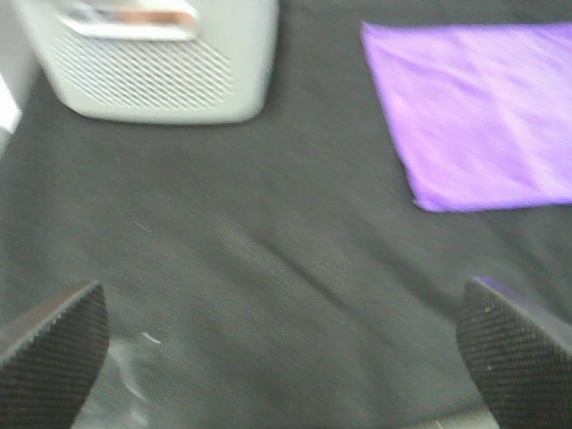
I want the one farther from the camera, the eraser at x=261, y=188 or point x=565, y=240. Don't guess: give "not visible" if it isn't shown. not visible
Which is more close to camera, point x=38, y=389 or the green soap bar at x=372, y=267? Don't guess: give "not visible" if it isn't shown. not visible
Please tell me the depth of the towel at x=483, y=107 as seen from the camera. Measure in centimetres. Round it. Don't guess: give "not visible" if it isn't shown. 55 centimeters
